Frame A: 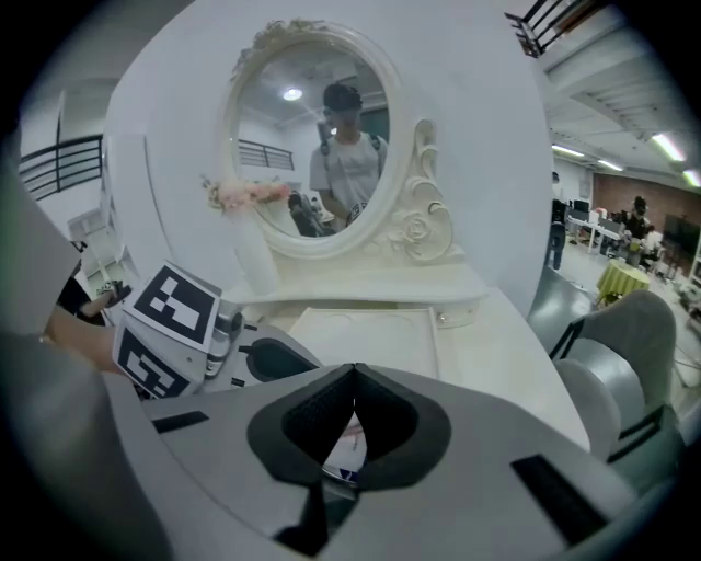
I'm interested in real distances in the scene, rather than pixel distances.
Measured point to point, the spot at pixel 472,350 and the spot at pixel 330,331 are 10.2 in apart.
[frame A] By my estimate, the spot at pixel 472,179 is 10.8 in from the camera.
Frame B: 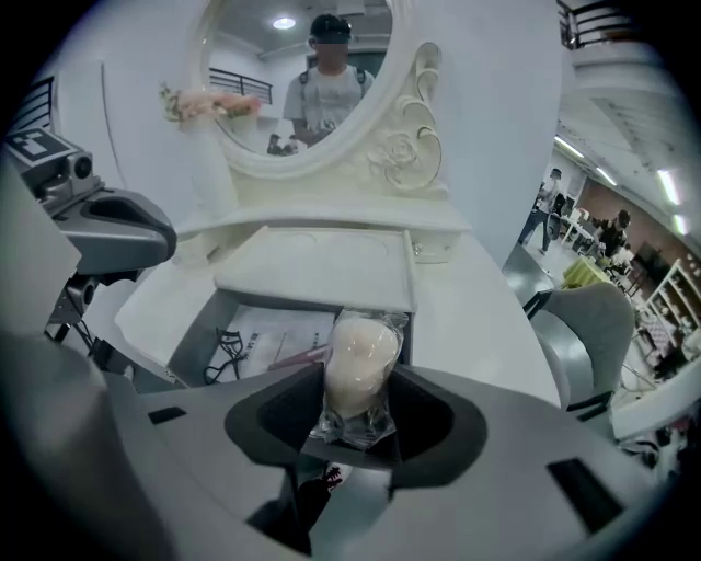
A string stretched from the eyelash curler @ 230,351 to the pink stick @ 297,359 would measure 3.9 in.
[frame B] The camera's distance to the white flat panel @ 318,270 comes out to 7.4 in.
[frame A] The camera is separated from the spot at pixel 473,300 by 10.6 in.
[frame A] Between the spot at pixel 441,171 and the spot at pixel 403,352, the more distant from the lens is the spot at pixel 441,171.
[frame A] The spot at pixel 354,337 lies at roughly 10.0 in from the camera.
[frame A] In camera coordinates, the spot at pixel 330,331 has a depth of 10.8 in.
